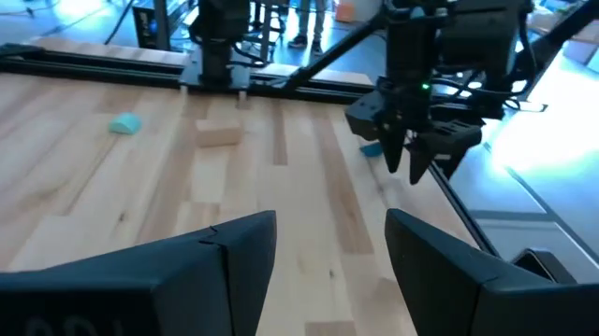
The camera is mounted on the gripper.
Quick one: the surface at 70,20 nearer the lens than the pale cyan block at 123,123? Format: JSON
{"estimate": false}

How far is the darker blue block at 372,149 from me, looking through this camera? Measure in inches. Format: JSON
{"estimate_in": 19.7}

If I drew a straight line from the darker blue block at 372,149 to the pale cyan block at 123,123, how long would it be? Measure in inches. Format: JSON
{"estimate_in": 15.0}

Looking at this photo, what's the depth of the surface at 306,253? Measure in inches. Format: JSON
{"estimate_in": 13.0}

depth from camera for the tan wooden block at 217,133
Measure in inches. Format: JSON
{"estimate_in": 17.6}

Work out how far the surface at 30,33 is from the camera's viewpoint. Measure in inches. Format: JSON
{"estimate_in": 104.3}

